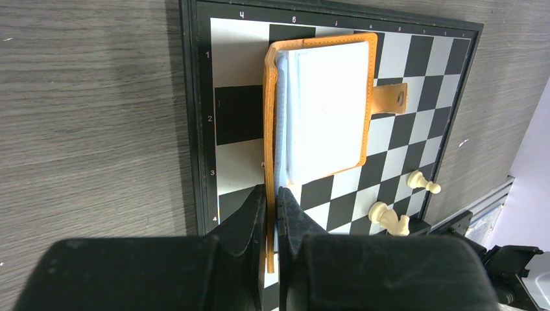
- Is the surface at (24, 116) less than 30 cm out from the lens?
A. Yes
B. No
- A. Yes
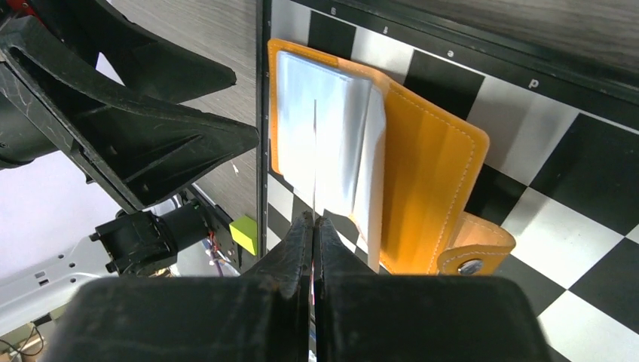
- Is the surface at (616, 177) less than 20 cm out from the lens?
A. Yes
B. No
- A. Yes
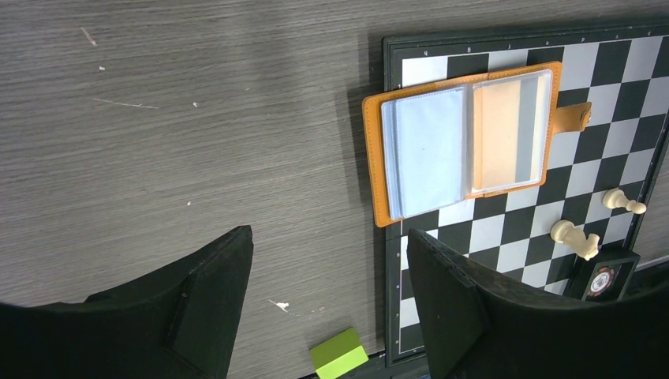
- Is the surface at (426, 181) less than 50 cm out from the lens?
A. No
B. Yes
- B. Yes
